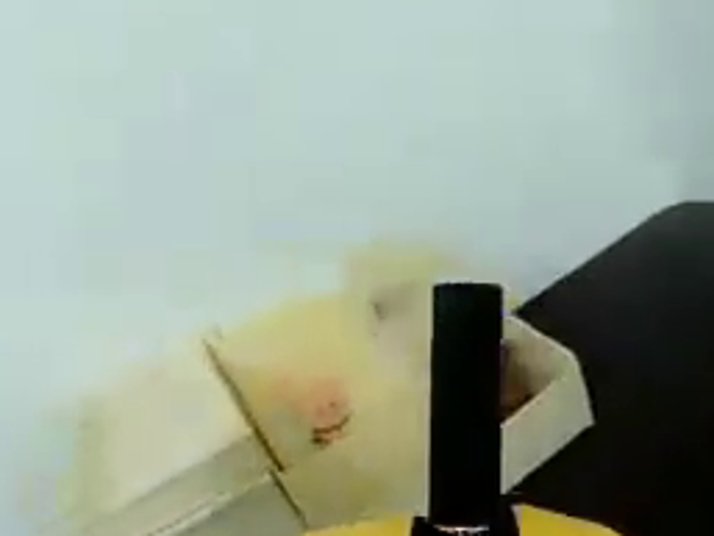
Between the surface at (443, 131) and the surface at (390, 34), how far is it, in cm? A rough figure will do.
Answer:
11
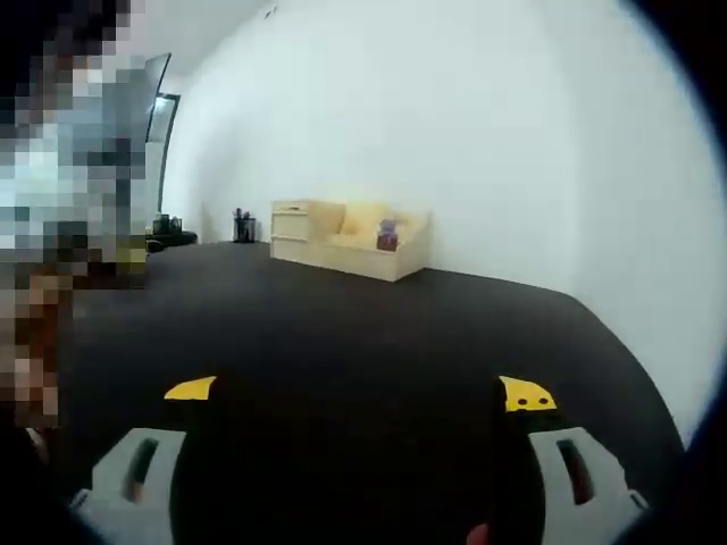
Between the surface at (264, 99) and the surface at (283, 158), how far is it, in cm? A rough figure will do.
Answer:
40
